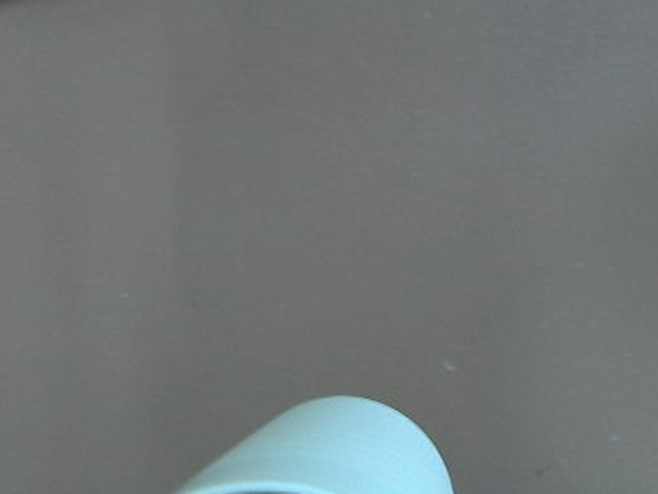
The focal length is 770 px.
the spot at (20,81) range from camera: 26.7 centimetres
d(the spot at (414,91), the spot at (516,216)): 5.1 centimetres
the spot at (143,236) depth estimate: 26.4 centimetres
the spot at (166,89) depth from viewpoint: 25.7 centimetres
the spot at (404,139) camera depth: 24.3 centimetres
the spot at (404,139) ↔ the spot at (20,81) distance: 13.1 centimetres
